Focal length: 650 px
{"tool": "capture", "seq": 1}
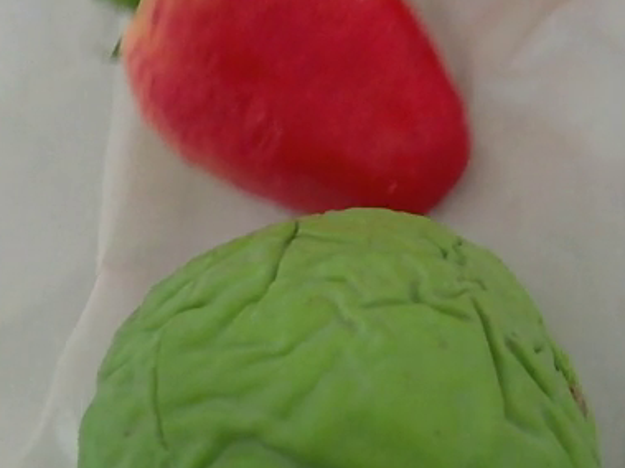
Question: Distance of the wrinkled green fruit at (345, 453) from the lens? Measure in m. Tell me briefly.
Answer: Somewhere near 0.063 m.

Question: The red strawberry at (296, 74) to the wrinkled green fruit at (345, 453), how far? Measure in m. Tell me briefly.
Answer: It comes to 0.084 m.

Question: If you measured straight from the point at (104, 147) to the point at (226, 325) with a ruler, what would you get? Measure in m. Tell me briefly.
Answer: Just about 0.144 m.

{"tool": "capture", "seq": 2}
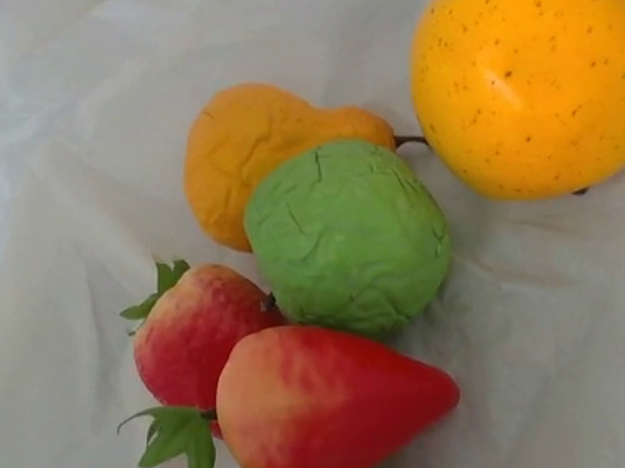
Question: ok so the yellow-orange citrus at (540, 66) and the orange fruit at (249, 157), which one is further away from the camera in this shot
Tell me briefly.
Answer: The orange fruit is more distant.

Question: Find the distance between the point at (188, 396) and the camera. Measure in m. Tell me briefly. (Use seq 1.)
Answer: It's 0.070 m away.

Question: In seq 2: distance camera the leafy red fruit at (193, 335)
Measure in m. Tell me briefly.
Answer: I'd say 0.232 m.

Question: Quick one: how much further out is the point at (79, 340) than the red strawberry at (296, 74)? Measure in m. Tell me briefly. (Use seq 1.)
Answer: It's 0.057 m farther away.

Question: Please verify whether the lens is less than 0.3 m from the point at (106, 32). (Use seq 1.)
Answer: Yes

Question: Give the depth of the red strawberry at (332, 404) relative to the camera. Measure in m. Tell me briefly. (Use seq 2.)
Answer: I'd estimate 0.179 m.

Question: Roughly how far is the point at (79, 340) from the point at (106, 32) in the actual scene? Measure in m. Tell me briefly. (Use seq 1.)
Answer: Estimated: 0.101 m.

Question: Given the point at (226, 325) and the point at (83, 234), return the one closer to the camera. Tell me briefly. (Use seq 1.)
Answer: It looks like the point at (226, 325) is nearer.

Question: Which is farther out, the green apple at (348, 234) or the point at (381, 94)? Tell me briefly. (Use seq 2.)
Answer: The point at (381, 94) sits farther back.

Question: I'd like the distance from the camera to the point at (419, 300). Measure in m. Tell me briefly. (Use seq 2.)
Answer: That's 0.207 m.

